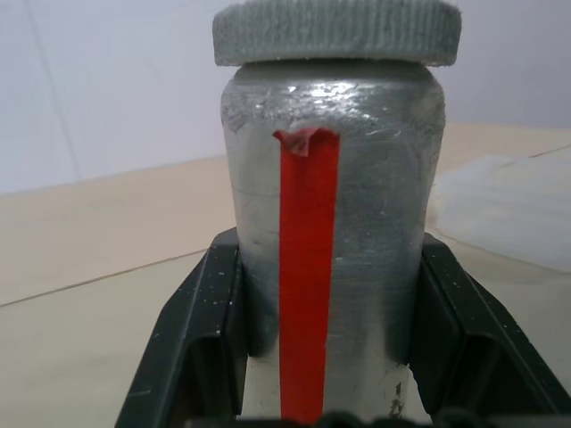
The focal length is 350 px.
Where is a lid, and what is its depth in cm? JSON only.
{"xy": [336, 32], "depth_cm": 5.3}
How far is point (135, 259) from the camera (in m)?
0.28
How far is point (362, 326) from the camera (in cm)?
6.6
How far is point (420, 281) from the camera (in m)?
0.07
